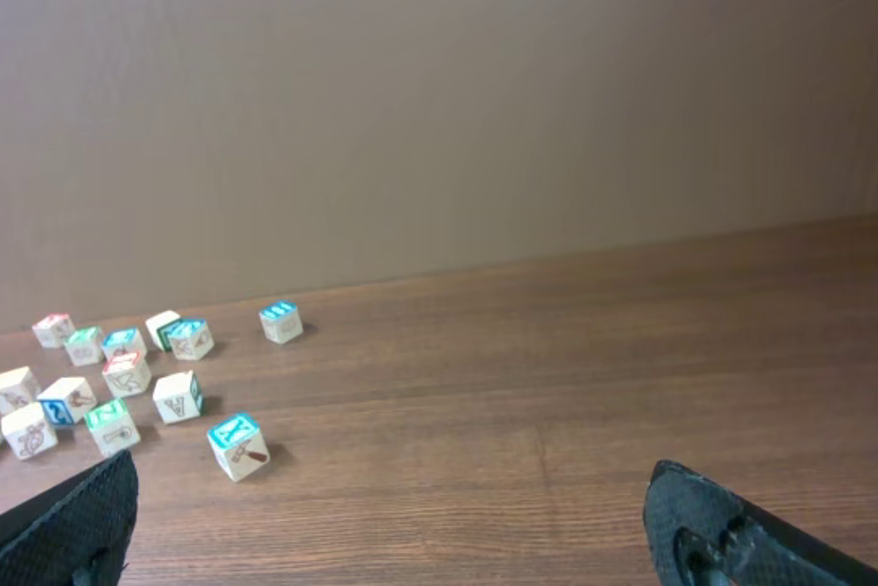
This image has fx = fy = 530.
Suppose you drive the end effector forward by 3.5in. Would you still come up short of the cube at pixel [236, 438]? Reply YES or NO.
YES
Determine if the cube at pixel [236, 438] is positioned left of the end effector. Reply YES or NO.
YES
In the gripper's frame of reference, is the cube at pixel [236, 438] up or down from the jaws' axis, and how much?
6.7in down
